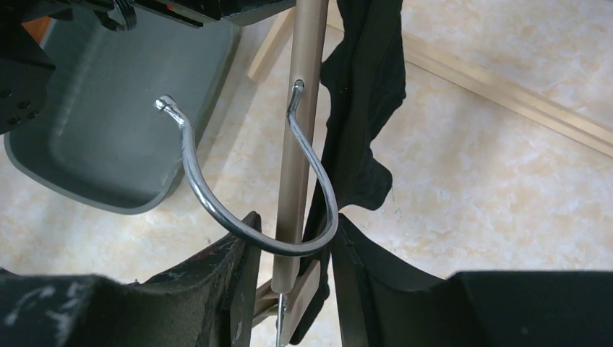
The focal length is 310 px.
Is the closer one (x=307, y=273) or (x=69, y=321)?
(x=69, y=321)

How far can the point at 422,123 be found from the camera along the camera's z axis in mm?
444

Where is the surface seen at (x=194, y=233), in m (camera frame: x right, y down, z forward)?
(-0.163, 0.085, 0.455)

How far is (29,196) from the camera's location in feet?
1.57

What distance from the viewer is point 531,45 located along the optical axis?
1.452ft

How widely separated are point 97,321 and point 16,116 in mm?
228

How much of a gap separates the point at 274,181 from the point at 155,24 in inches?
12.32

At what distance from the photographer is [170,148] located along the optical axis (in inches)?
18.32

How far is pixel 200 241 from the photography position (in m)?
0.45

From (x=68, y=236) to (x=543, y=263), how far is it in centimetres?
68.3

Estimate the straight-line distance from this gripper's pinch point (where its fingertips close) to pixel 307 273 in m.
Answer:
0.04

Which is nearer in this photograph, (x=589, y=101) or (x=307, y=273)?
(x=307, y=273)

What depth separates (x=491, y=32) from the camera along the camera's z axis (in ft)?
1.47

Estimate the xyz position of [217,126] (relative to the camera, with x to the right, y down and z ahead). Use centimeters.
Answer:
(-13.4, -7.4, 46.7)

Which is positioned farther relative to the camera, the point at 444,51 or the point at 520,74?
the point at 520,74

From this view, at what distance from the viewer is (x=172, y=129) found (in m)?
0.47

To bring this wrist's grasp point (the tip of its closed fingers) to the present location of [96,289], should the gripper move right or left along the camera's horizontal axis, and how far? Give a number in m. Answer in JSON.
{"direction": "left", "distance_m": 0.019}

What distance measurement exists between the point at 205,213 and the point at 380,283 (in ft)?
1.39

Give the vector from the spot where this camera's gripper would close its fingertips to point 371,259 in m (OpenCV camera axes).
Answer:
(0.022, 0.003, -0.062)

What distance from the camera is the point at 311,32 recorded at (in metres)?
0.13

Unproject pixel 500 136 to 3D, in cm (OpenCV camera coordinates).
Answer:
(27.1, -5.5, 43.4)

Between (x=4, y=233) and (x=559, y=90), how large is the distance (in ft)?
2.79

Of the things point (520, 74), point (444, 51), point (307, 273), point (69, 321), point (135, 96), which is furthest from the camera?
point (135, 96)

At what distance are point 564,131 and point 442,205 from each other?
0.633 ft

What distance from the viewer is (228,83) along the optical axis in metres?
0.47

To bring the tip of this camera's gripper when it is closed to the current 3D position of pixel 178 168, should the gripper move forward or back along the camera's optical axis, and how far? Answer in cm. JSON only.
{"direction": "forward", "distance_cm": 25.4}

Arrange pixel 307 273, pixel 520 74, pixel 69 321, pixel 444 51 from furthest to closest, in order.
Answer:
pixel 520 74 > pixel 444 51 > pixel 307 273 > pixel 69 321
